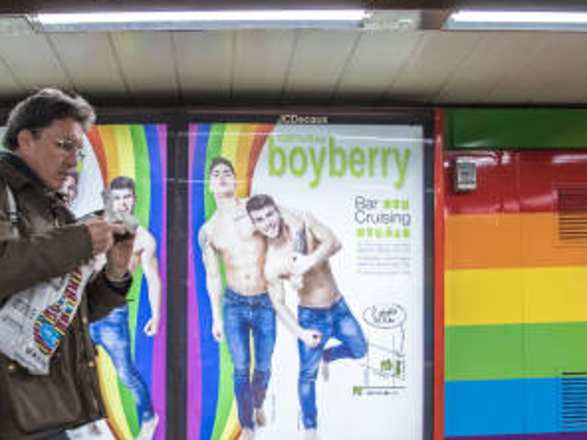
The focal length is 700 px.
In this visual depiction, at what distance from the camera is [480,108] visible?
4.79m

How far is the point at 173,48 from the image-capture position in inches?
138

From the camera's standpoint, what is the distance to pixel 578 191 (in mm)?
4868

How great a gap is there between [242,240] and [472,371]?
1.71 m

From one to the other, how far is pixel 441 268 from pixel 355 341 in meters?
0.66

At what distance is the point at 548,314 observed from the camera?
4755mm

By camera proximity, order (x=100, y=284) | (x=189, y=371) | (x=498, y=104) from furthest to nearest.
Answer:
1. (x=498, y=104)
2. (x=189, y=371)
3. (x=100, y=284)

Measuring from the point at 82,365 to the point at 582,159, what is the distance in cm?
388

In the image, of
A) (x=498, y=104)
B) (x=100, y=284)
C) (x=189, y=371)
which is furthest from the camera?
(x=498, y=104)

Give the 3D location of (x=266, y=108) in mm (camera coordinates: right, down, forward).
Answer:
(-181, -694, 4448)

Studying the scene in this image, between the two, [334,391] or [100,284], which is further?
[334,391]

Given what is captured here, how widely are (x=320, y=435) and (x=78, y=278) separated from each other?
8.57 ft

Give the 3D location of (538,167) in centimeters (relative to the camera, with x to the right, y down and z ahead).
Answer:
(153, -32, 484)

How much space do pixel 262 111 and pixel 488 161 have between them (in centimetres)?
153

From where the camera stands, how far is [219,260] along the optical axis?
4161 mm

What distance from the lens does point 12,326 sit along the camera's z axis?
1800 mm

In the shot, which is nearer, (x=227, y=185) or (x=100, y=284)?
(x=100, y=284)

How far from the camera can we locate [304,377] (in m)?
4.17

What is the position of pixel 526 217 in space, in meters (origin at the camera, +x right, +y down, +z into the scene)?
(1.45, -0.01, 4.79)

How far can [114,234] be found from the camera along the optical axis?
1.87 m

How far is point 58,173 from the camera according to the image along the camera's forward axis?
81.8 inches

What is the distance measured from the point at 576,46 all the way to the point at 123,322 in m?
2.78
